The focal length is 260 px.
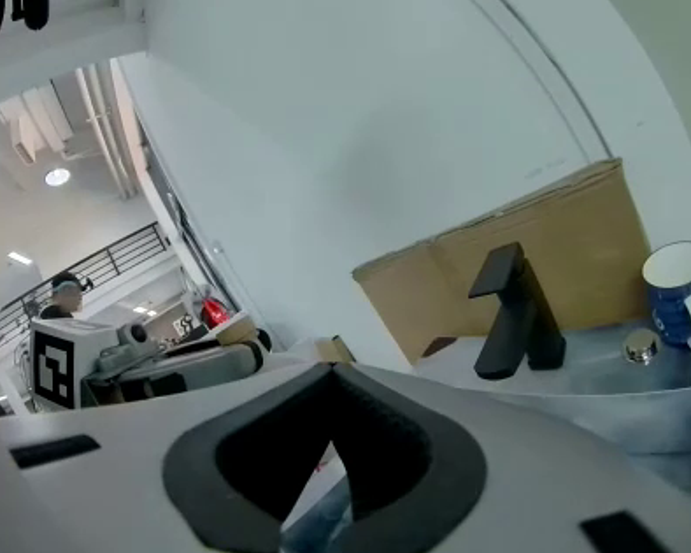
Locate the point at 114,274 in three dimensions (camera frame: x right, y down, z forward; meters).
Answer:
(-5.426, 0.121, 5.099)

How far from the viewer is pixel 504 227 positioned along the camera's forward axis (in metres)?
0.346

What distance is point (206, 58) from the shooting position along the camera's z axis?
693 millimetres

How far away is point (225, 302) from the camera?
4688 millimetres

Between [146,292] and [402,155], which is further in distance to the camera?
[146,292]

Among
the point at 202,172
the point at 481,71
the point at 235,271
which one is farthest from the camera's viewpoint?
the point at 235,271

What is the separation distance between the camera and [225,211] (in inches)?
51.71

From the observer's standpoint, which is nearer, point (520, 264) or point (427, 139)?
point (520, 264)

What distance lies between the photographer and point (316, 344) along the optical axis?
119.9cm

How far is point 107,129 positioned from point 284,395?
20.334ft

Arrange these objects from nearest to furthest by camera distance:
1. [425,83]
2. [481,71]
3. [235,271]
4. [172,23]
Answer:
[481,71]
[425,83]
[172,23]
[235,271]

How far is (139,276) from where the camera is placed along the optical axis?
5.368 metres

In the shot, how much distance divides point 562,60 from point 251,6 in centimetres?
69.2

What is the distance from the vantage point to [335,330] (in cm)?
105.9

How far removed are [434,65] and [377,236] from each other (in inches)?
14.38

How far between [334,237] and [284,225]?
0.258 meters

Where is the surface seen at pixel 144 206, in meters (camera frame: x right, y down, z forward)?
(-5.009, -1.612, 5.478)

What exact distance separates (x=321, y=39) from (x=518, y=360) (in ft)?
1.958

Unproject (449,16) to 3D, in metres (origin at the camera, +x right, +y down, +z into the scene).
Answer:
(0.145, -0.345, 0.243)

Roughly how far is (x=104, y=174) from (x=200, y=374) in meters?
7.627

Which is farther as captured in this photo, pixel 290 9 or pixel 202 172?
pixel 202 172

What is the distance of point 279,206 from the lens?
0.852 metres

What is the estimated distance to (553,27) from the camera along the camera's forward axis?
0.535 feet
